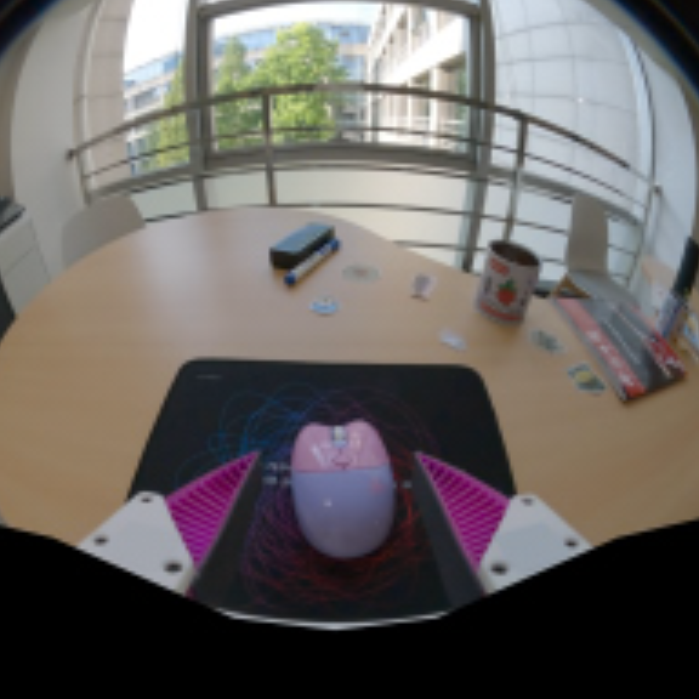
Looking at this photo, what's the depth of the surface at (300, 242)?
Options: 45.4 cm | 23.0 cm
45.4 cm
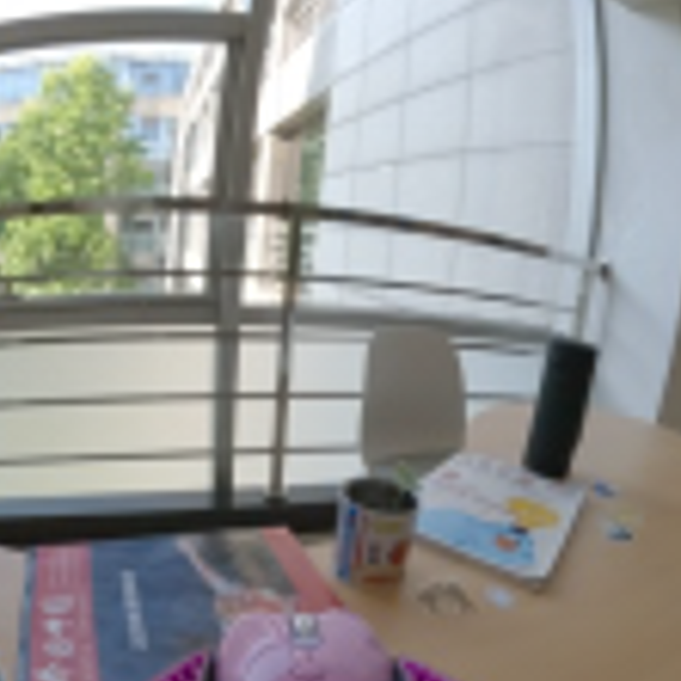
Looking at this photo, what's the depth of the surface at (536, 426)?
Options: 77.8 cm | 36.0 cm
77.8 cm
